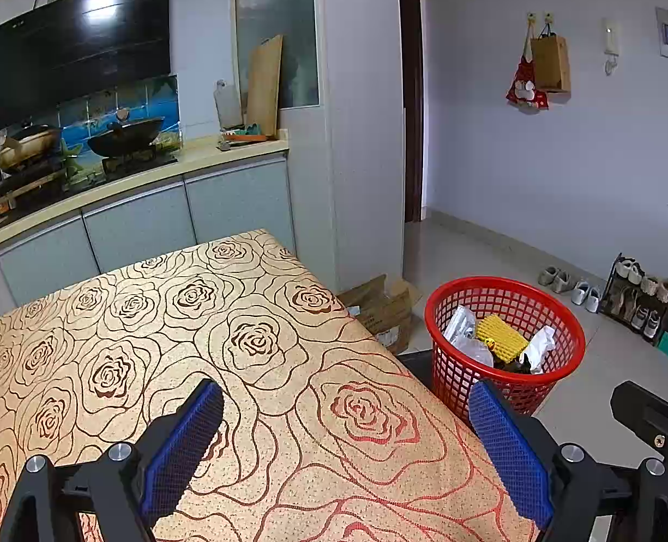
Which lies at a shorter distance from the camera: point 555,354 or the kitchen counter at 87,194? point 555,354
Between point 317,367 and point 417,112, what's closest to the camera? point 317,367
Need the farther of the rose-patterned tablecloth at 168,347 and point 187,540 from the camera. rose-patterned tablecloth at 168,347
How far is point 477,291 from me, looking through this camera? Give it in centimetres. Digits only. 44.6
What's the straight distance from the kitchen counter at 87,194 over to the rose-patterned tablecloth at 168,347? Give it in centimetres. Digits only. 81.7
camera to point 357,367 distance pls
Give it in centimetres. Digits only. 30.4
